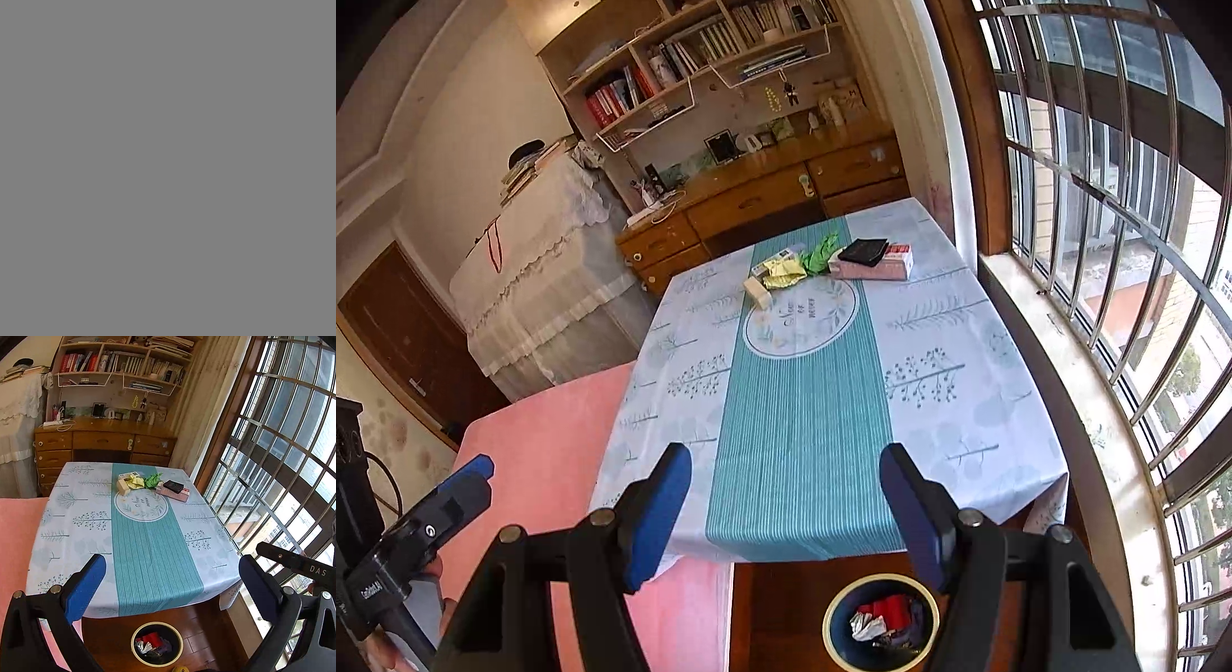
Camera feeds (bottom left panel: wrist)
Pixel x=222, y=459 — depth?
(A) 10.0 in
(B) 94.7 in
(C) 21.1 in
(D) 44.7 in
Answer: (D) 44.7 in
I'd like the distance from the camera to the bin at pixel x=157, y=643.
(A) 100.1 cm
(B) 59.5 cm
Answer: (B) 59.5 cm
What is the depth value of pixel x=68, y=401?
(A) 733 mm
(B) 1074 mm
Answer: (B) 1074 mm
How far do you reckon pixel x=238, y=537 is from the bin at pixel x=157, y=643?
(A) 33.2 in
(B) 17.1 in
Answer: (A) 33.2 in
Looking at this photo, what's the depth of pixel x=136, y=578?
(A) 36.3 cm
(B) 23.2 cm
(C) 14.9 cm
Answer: (A) 36.3 cm
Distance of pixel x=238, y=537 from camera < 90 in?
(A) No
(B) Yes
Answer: (B) Yes
